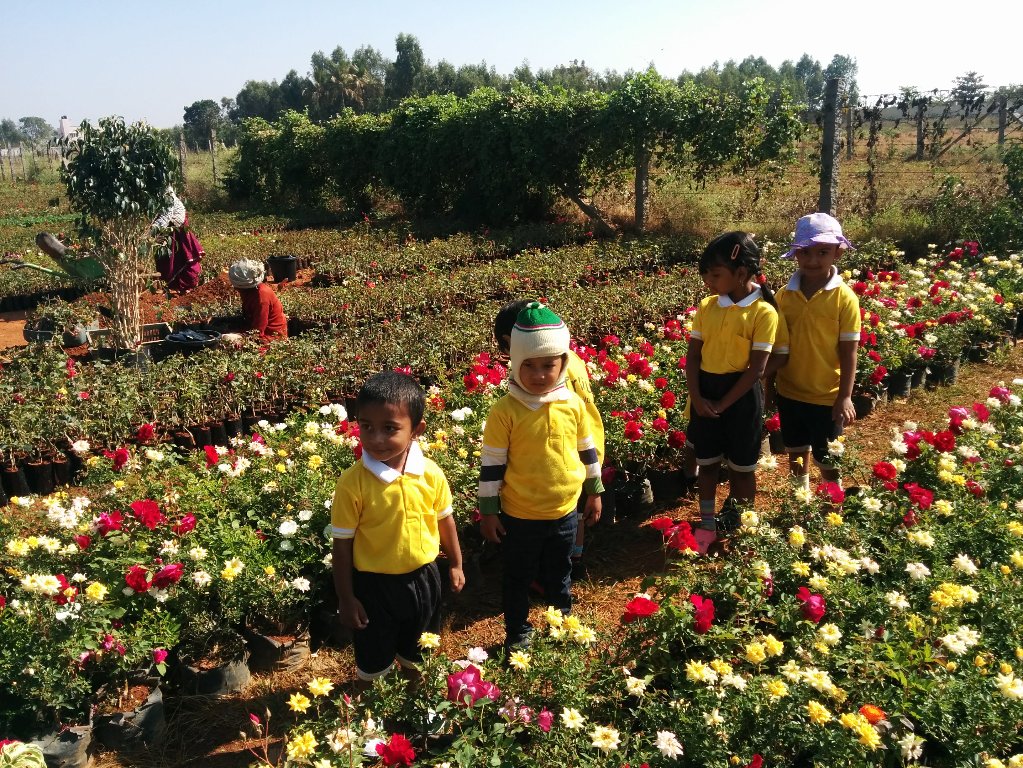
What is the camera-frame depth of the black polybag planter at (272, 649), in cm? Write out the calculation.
Edge pixels: (247, 648), (309, 649)
Physical size across the view ≈ 24.7 cm
Size in the image = √((309 - 247)² + (649 - 648)²) = 62 px
Focal length ≈ 750 px
Distance from the camera = focal length · physical size / size in the image = 750 · 24.7 / 62 = 298.8 cm
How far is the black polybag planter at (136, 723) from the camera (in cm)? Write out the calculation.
Edge pixels: (98, 740), (163, 707)
Physical size across the view ≈ 25.1 cm
Size in the image = √((163 - 98)² + (740 - 707)²) = 73 px
Distance from the camera = focal length · physical size / size in the image = 750 · 25.1 / 73 = 257.9 cm
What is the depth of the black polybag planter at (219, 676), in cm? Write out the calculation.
Edge pixels: (180, 681), (249, 670)
Physical size across the view ≈ 26.1 cm
Size in the image = √((249 - 180)² + (681 - 670)²) = 70 px
Distance from the camera = focal length · physical size / size in the image = 750 · 26.1 / 70 = 279.6 cm
